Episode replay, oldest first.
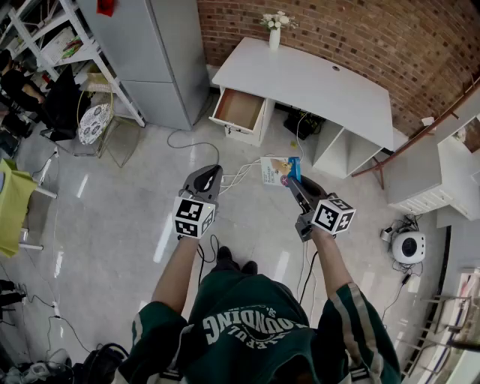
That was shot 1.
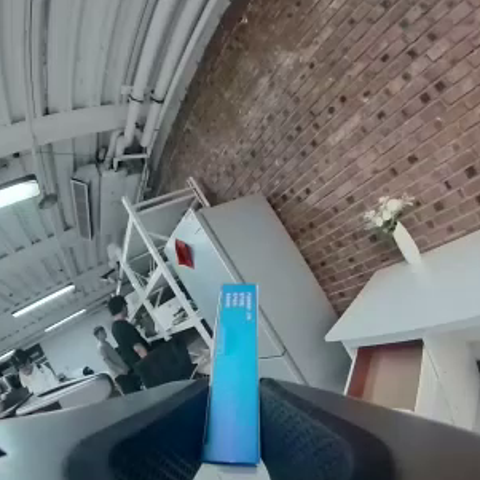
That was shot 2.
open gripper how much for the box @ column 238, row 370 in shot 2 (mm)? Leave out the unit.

22

